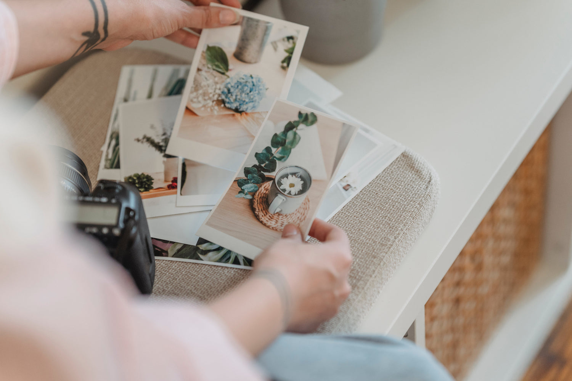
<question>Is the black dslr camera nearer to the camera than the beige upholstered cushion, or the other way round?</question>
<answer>The black dslr camera.</answer>
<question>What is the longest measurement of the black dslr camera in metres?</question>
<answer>0.140 m.</answer>
